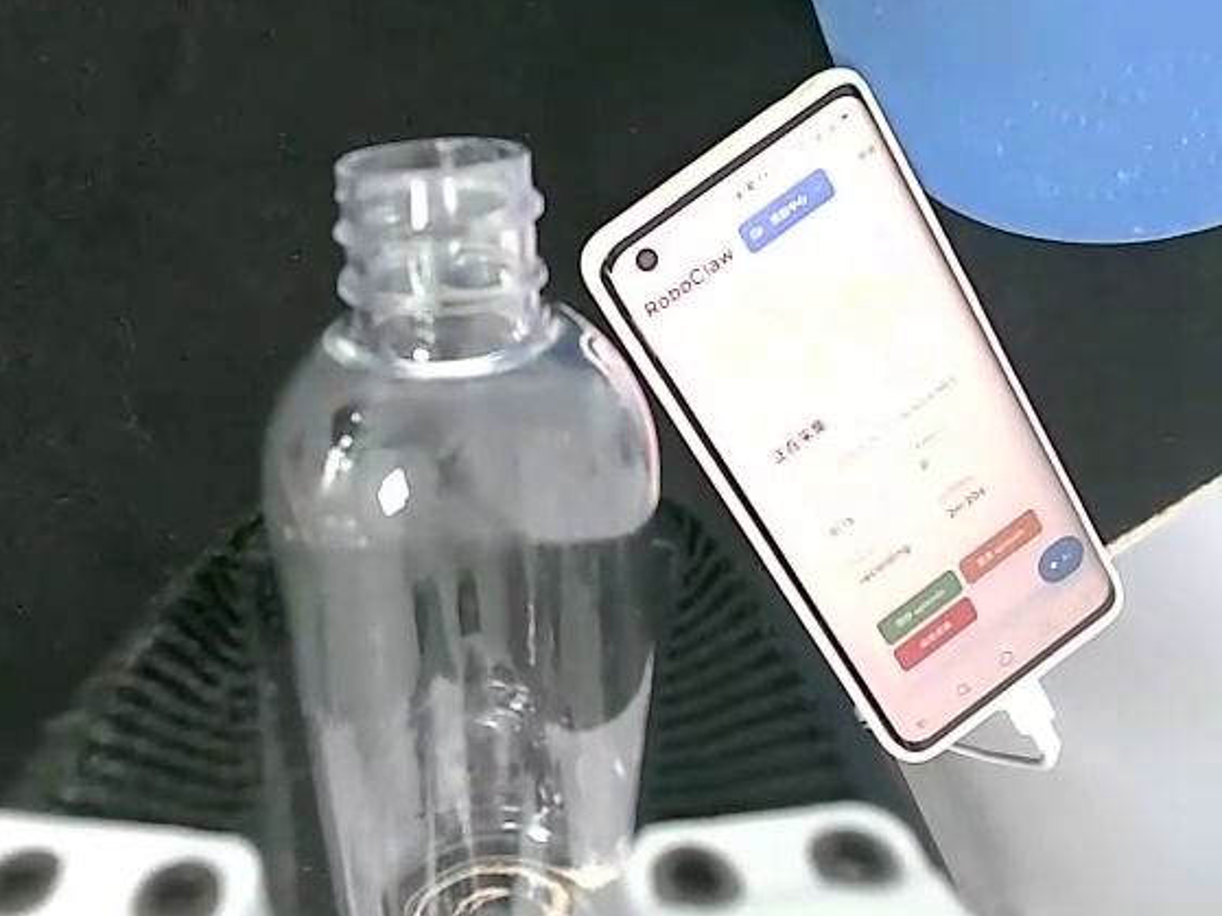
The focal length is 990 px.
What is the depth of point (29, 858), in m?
0.077
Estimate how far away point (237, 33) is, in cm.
19.6
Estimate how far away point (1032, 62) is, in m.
0.208
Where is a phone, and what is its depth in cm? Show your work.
Location: (840, 416)
Opposite edges: (730, 510), (994, 339)
Apparent size = √((994 - 730)² + (510 - 339)²) = 315 px
True size ≈ 7.5 cm
Depth = focal length · true size / apparent size = 990 · 7.5 / 315 = 23.6 cm
